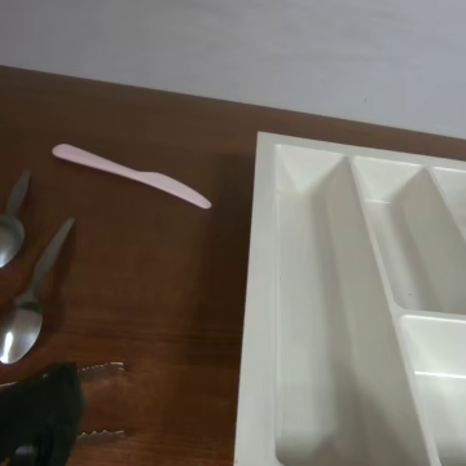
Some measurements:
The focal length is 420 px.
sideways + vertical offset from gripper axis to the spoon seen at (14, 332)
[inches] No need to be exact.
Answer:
Left by 6 in, down by 4 in
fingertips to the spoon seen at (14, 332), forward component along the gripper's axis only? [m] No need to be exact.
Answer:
About 0.13 m
